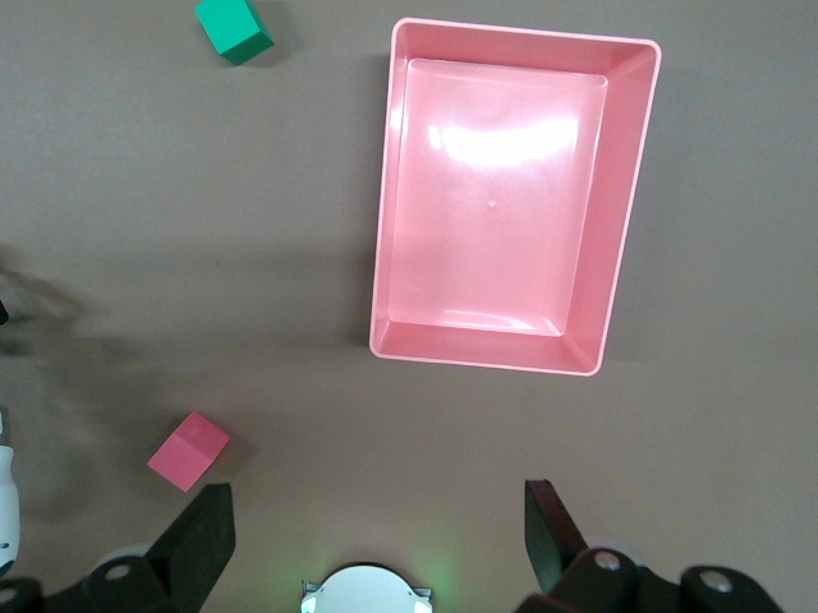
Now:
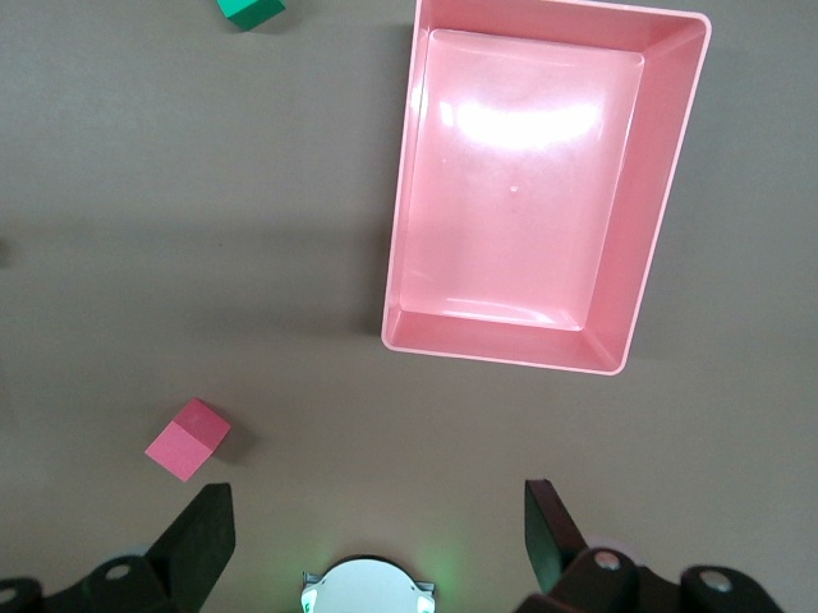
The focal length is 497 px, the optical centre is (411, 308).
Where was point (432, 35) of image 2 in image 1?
[410, 63]
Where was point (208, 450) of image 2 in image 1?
[208, 460]
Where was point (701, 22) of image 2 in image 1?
[651, 47]
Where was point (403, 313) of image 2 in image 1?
[391, 323]
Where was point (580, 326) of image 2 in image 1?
[561, 331]
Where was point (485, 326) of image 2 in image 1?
[469, 334]
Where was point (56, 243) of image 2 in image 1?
[62, 266]
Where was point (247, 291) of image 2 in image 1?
[243, 307]
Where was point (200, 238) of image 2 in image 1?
[197, 257]
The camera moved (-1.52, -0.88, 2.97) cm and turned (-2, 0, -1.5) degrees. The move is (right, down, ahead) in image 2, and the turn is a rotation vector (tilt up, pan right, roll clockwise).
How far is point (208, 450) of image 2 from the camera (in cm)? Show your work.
Same point in image 1: (208, 460)
Lens distortion: small
With the camera's turn undone = (208, 460) rotated by (2, 0, 1.5) degrees = (206, 436)
Shift in y = 436 - 450 = -14 px
Pixels from centre = 436 - 308 = 128 px
Depth = (focal length · move down - pixels from centre · move ahead) / shift = (497 · (-0.88) - 128 · 2.97) / (-14) = (-437.36 - 380.16) / (-14) = -817.52 / (-14) = 58.4 cm
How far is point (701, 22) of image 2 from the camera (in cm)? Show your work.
Same point in image 1: (651, 47)
Lens distortion: small
With the camera's turn undone = (651, 47) rotated by (2, 0, 1.5) degrees = (663, 31)
Shift in x = 663 - 701 = -38 px
Pixels from centre = 663 - 411 = 252 px
Depth = (focal length · move right - pixels from centre · move ahead) / shift = (497 · (-1.52) - 252 · 2.97) / (-38) = (-755.44 - 748.44) / (-38) = -1503.88 / (-38) = 39.6 cm
